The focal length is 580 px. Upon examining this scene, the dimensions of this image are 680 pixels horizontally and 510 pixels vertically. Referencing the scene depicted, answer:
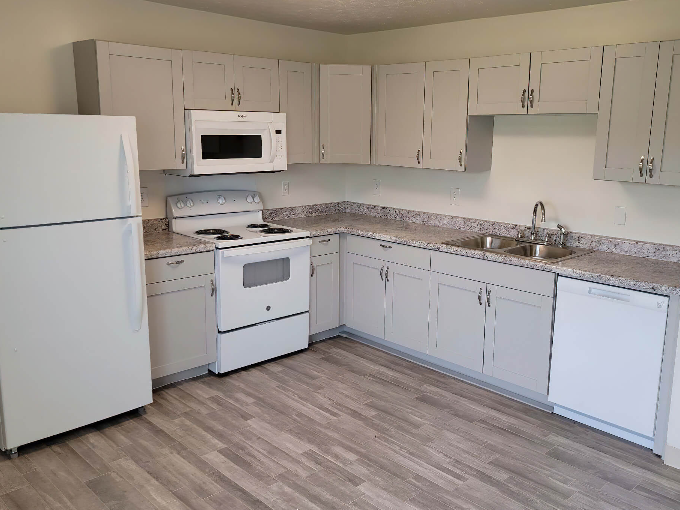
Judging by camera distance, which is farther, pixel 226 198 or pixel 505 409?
pixel 226 198

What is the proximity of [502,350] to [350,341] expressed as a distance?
1406mm

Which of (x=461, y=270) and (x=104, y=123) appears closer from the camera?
(x=104, y=123)

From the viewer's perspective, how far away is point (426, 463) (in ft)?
9.50

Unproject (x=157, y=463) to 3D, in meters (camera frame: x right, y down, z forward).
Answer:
(-0.89, 1.02, 2.92)

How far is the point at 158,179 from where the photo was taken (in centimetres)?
407

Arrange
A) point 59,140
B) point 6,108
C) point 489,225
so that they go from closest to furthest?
1. point 59,140
2. point 6,108
3. point 489,225

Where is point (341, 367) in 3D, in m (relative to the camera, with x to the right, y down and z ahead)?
(0.01, 0.79, 4.10)

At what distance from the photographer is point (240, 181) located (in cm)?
452

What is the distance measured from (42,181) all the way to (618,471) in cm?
311

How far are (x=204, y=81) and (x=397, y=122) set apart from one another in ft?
4.68

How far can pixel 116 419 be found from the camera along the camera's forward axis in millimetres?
3381

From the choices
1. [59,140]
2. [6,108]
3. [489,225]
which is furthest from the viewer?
[489,225]

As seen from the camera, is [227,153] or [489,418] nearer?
[489,418]

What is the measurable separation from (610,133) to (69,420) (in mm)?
3304

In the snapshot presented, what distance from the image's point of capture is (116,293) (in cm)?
317

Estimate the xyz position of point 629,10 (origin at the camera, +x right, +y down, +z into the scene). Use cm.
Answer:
(171, -144, 334)

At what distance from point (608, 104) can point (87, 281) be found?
296cm

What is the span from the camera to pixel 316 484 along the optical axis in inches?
108

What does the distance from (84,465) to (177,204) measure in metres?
1.81

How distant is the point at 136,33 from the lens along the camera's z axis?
3.83m

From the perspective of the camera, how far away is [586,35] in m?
3.55

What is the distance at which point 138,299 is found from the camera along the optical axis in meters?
3.22
